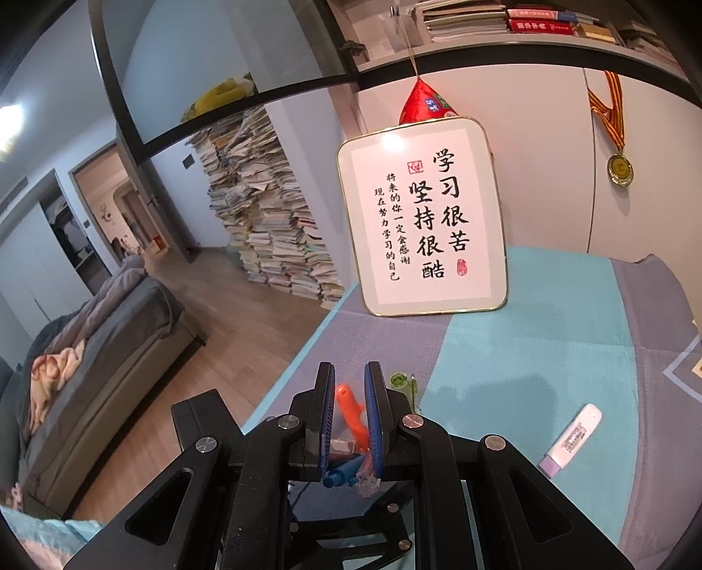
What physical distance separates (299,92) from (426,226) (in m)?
0.379

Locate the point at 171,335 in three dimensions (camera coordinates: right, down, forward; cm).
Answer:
(-94.3, 19.5, 120.8)

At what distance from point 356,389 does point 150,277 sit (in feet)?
5.490

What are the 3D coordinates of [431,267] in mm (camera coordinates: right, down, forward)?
(103, -39, 325)

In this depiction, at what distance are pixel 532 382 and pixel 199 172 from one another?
8.036ft

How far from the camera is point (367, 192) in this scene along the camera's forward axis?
12.86 inches

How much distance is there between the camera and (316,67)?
43.3 cm

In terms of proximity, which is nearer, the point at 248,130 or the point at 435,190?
the point at 435,190

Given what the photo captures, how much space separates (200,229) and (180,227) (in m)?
0.626

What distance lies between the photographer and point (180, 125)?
0.285 meters

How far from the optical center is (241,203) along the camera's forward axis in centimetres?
118.7

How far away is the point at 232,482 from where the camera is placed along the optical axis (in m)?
0.057

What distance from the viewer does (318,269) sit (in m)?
1.173

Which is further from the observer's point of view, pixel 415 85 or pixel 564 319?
pixel 415 85

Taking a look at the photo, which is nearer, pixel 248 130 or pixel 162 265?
pixel 248 130

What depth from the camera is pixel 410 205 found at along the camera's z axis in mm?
312

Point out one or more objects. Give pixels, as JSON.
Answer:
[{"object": "orange pen", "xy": [351, 412]}]

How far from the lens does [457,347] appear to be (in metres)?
0.293
